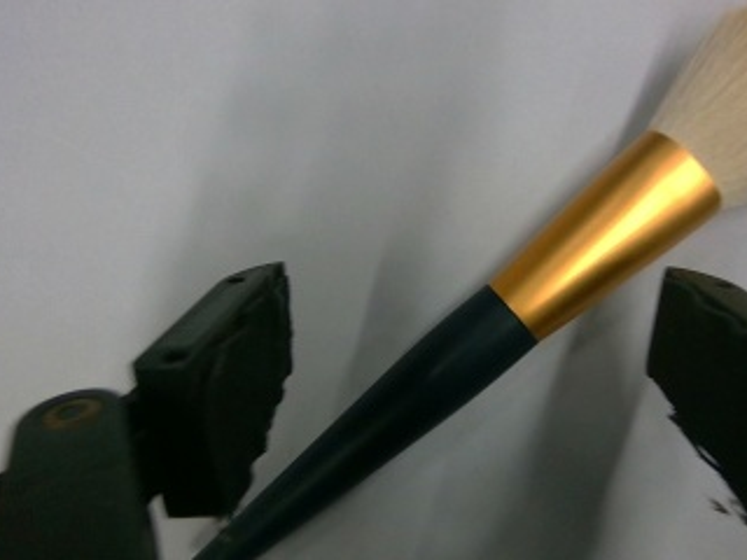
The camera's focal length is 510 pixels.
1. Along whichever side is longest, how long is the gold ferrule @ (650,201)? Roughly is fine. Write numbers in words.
Forty-five millimetres
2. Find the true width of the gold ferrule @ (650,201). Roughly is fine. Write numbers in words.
Eighteen millimetres
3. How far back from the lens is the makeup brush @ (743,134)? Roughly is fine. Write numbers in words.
Ninety-three millimetres
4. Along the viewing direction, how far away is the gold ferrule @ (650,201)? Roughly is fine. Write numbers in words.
Ninety-nine millimetres
